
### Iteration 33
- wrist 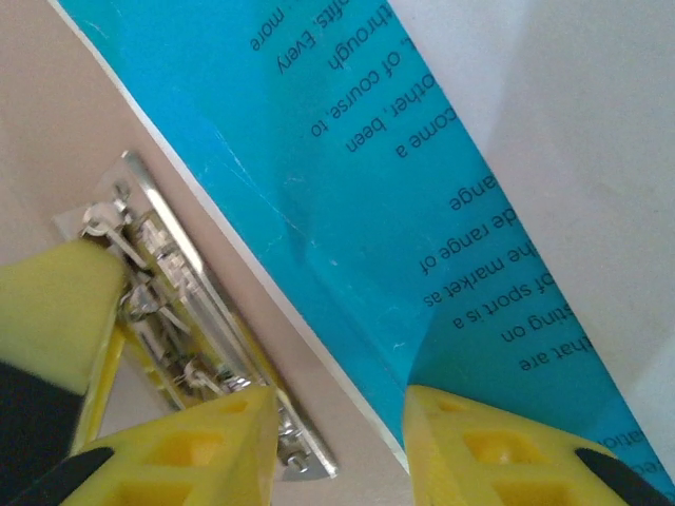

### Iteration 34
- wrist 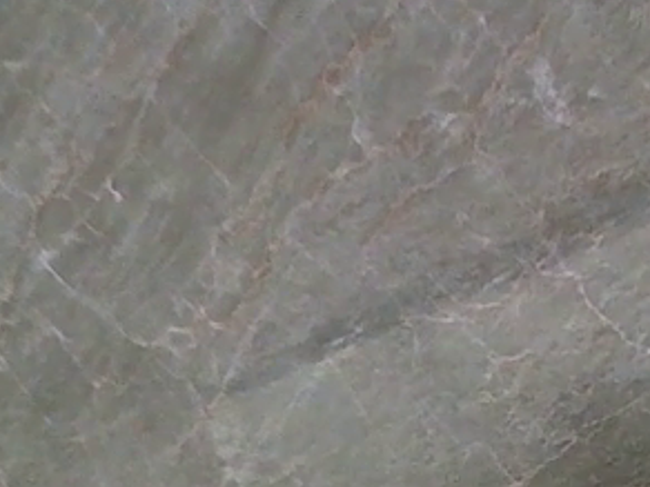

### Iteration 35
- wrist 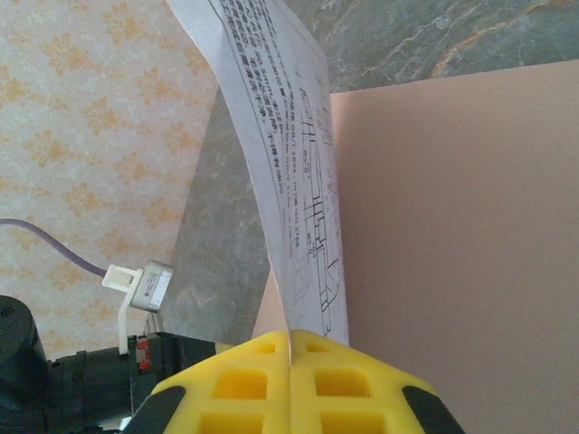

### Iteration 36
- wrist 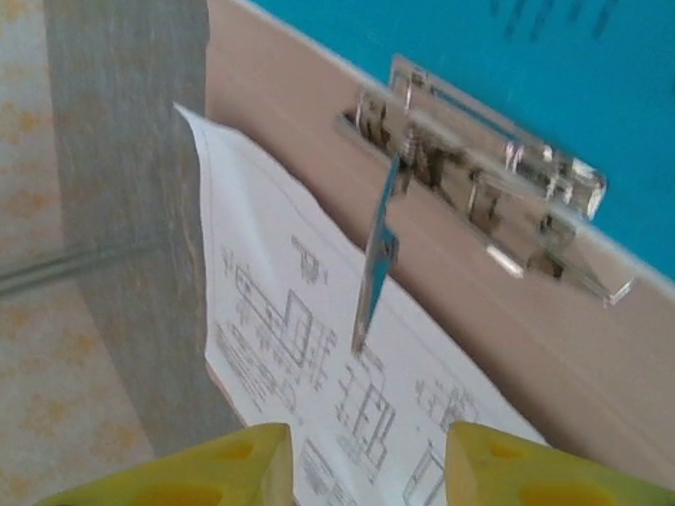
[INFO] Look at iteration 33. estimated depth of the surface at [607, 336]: 0.069 m
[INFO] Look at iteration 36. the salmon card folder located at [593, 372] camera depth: 0.139 m
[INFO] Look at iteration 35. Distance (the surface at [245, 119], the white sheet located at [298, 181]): 0.030 m
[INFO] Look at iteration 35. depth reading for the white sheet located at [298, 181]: 0.103 m
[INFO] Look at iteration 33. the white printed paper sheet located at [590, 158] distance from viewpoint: 0.061 m
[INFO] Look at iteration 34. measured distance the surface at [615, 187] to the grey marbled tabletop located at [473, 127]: 0.024 m
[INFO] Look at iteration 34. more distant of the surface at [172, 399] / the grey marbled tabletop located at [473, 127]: The surface at [172, 399]
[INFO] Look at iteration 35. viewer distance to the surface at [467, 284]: 0.162 m
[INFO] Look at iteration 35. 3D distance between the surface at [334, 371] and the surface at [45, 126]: 0.622 m
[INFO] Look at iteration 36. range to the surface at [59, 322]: 0.797 m
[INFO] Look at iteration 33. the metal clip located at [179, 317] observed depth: 0.111 m
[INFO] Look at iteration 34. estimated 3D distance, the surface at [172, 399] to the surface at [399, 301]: 0.051 m
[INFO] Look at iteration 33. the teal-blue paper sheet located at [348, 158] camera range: 0.076 m
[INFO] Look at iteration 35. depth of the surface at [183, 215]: 0.674 m
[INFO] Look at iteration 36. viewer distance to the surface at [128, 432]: 0.755 m
